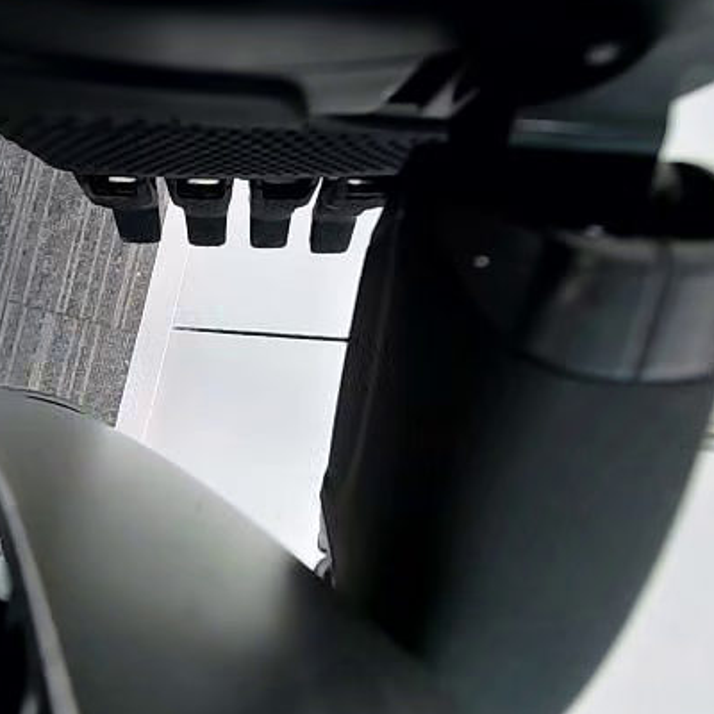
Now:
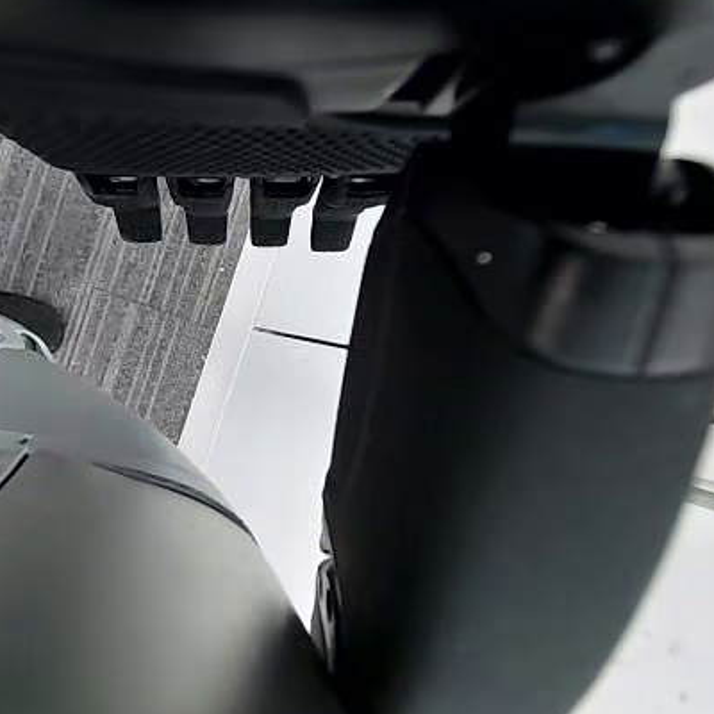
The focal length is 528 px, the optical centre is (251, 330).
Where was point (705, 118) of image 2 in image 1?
hidden
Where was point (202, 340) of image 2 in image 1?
[125, 344]
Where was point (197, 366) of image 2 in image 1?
[121, 371]
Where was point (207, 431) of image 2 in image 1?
[136, 432]
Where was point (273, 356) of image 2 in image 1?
[200, 352]
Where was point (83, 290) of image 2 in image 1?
out of view
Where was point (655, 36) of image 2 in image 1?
on the gripper
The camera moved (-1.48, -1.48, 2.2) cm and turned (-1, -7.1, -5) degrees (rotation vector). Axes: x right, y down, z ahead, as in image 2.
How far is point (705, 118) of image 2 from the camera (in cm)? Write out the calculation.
Match in image 1: hidden, so can't triangulate
Estimated depth ≈ 23.1 cm
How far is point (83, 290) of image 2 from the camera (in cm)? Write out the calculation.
Match in image 1: out of view, so can't triangulate
Estimated depth ≈ 55.4 cm
